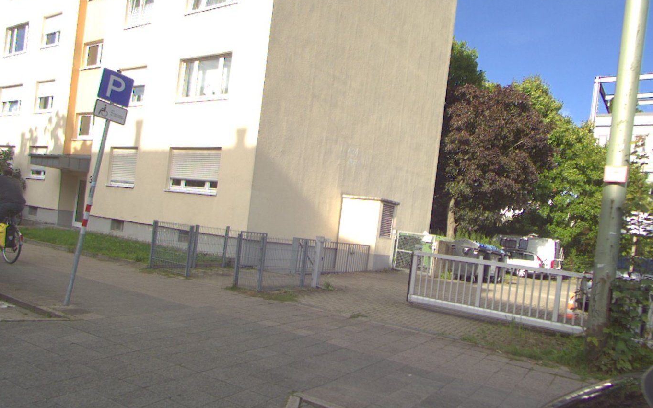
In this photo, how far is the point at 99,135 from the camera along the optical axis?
18355 millimetres

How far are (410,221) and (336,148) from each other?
6.56 meters

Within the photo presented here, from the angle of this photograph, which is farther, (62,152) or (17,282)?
(62,152)

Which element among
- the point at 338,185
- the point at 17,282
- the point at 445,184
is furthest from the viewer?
the point at 445,184

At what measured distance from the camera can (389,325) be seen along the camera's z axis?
755 centimetres

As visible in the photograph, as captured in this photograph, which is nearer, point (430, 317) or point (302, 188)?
point (430, 317)

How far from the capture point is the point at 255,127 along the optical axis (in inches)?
535

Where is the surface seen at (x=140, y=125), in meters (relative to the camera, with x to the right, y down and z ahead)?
(-6.39, -2.57, 16.82)

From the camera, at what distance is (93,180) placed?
60.2 ft

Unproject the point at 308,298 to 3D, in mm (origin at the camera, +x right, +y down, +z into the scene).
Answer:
(-362, 1822, 9368)

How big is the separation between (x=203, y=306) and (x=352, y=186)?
10539 mm

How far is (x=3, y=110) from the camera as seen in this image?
24.1 meters

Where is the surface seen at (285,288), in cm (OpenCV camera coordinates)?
(-86, 174, 998)

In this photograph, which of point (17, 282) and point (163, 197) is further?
point (163, 197)

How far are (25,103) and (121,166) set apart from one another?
8.28m

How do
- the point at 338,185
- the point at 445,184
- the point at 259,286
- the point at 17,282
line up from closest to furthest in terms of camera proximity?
the point at 17,282, the point at 259,286, the point at 338,185, the point at 445,184

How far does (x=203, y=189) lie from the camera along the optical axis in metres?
14.9

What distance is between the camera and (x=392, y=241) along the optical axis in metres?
16.8

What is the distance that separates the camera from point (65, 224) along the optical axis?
65.4 feet

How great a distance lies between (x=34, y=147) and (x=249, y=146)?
1351cm

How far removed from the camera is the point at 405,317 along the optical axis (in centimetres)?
845

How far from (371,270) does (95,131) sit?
38.1ft

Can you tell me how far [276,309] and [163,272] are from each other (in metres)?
3.99
